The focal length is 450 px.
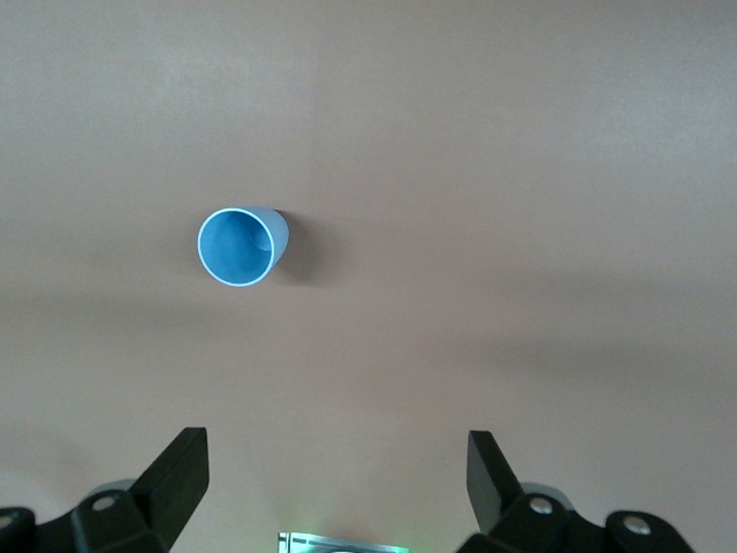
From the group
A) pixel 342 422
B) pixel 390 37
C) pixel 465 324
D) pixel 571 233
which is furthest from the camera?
pixel 342 422

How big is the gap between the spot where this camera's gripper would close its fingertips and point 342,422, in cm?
45.0

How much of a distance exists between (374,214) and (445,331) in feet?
0.545

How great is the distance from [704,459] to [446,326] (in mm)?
373

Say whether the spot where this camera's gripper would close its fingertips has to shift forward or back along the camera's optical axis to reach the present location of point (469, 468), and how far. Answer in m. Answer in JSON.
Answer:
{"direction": "back", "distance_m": 0.018}

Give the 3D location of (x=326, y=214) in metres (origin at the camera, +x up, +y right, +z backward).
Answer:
(0.075, -0.053, -0.526)

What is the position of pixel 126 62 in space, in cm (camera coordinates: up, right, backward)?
(24.4, -27.7, -49.9)

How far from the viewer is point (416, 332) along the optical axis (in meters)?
0.553

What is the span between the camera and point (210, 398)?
0.601m

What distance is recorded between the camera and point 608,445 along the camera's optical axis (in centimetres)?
56.6

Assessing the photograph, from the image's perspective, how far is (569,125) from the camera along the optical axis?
18.87 inches

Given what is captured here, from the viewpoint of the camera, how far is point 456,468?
1.956 feet

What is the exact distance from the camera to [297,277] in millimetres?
548

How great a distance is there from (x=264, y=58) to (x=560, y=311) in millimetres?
446

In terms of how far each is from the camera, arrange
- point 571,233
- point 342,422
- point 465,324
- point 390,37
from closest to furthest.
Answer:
point 390,37
point 571,233
point 465,324
point 342,422

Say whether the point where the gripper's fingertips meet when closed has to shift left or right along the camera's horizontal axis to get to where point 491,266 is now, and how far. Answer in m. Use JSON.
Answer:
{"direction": "right", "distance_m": 0.152}

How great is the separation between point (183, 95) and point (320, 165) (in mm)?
174

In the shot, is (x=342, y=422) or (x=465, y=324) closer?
(x=465, y=324)

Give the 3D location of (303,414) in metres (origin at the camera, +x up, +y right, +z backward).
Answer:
(-0.182, -0.091, -0.595)

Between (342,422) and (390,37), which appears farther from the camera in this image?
(342,422)

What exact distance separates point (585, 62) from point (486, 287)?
0.262 meters

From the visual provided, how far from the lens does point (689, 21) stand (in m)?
0.446

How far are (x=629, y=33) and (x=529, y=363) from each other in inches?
14.78

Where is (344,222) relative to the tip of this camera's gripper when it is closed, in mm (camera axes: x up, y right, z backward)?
(125, -20, -363)

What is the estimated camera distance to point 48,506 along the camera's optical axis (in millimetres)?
671

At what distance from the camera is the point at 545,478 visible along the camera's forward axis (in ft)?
1.922

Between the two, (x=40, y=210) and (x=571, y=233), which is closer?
(x=571, y=233)
